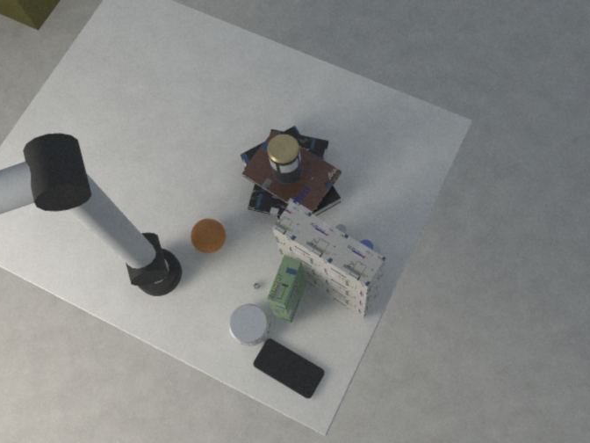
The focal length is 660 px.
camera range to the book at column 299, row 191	1.47 m
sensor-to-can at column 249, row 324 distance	1.39 m
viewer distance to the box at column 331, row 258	1.16 m
